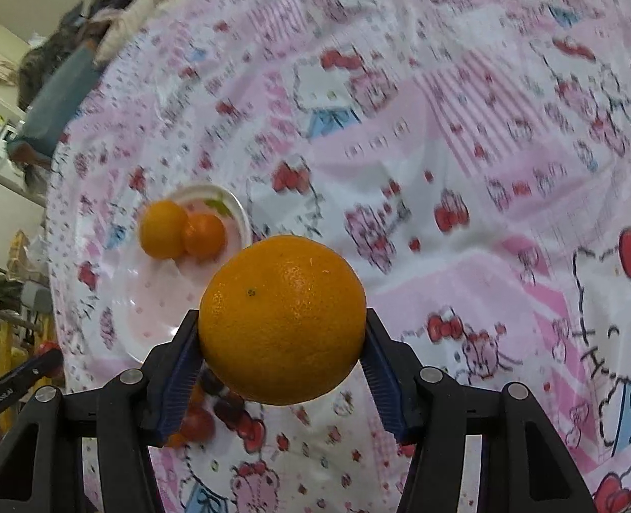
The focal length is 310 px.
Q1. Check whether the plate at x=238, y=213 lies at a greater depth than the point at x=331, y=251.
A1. yes

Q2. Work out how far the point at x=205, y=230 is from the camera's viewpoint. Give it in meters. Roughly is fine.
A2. 0.28 meters

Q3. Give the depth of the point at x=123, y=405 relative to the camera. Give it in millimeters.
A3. 60 millimeters

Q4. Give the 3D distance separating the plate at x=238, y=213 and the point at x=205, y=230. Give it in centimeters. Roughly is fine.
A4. 4 centimeters

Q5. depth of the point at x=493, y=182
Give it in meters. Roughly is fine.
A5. 0.19 meters

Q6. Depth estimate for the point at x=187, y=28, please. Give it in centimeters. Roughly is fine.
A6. 47 centimeters

